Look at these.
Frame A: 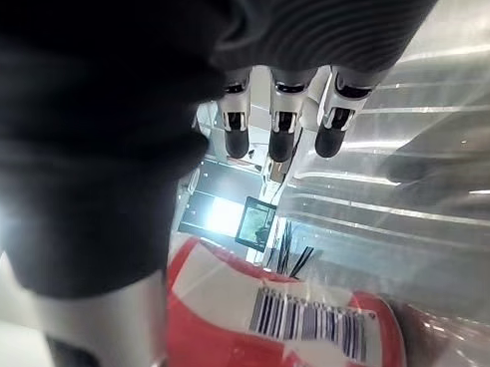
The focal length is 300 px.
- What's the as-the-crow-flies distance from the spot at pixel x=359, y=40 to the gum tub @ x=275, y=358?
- Approx. 106 mm
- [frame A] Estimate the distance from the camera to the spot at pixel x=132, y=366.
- Approx. 70 mm
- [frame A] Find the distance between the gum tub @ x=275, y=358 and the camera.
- Approx. 107 mm
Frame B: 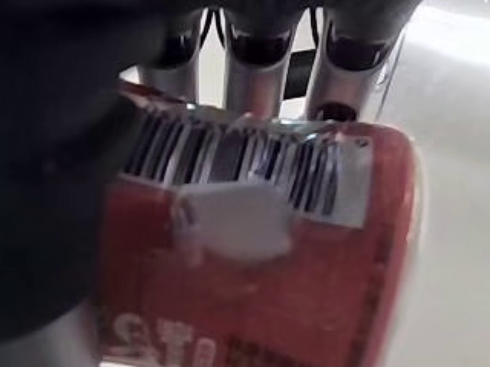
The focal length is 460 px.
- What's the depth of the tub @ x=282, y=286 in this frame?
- Approx. 87 mm
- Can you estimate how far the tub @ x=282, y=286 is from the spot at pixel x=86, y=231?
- Approx. 39 mm
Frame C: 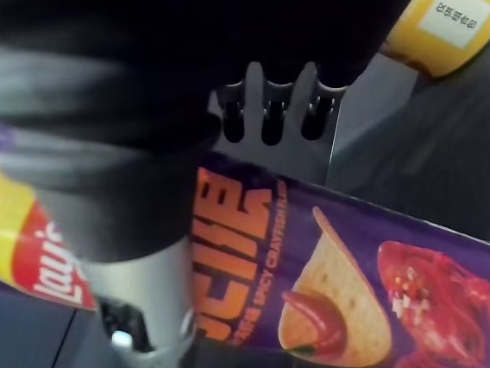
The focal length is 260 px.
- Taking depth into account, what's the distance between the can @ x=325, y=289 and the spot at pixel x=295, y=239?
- Approx. 19 mm
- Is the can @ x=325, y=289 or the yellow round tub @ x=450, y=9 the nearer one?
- The can
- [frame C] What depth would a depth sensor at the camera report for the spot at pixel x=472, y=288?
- Approx. 89 mm
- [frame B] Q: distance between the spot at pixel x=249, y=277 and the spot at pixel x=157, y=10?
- Approx. 49 mm
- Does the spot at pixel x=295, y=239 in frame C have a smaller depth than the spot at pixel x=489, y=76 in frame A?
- Yes
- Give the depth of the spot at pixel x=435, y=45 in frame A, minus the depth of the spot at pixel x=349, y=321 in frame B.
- 80 mm
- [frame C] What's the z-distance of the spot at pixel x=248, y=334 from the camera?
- Approx. 83 mm
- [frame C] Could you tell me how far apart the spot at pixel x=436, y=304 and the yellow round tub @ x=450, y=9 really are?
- Approx. 164 mm
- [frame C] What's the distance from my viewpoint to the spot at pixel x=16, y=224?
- Approx. 70 mm
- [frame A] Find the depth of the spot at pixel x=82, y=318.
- Approx. 61 mm
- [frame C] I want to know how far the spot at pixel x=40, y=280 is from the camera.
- Approx. 74 mm
